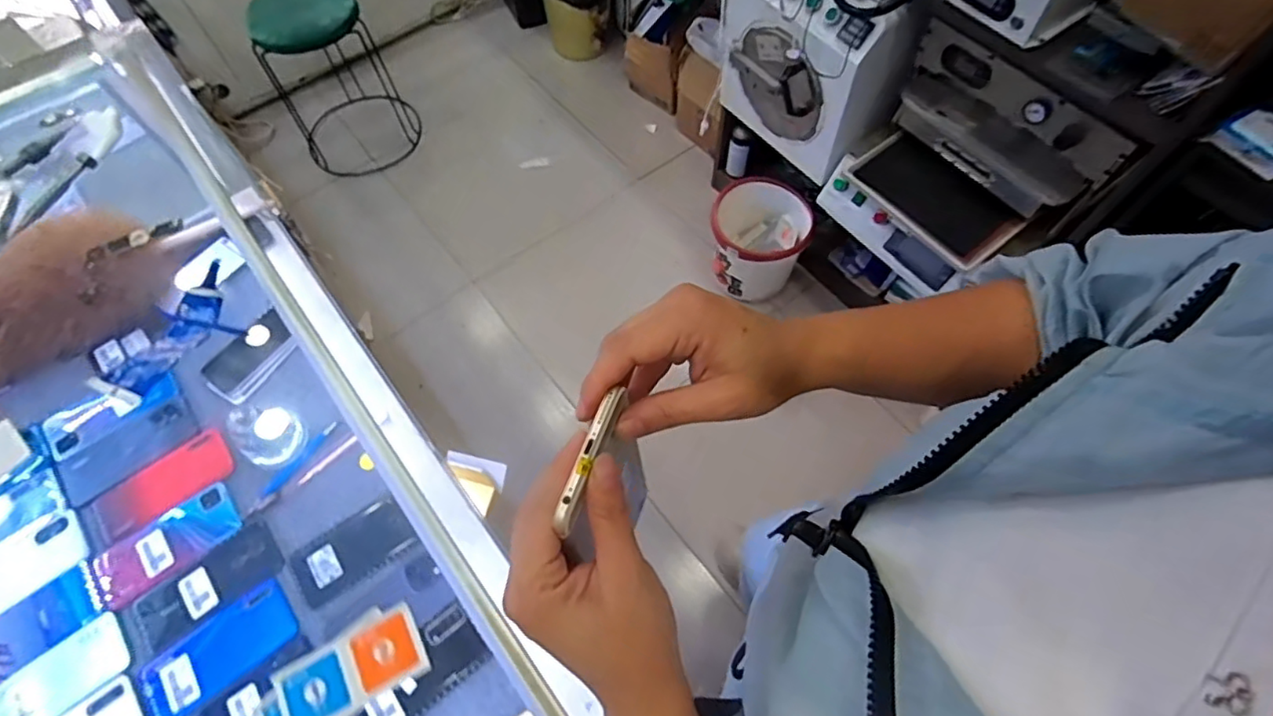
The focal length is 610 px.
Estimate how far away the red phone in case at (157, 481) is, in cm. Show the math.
Edges: (87, 531), (229, 447)
Actual size ≈ 20.8 cm
Size in the image = sqrt((229 - 87)^2 + (531 - 447)^2) = 165 px
Distance from the camera = focal length * actual size / size in the image = 610 * 20.8 / 165 = 76.9 cm
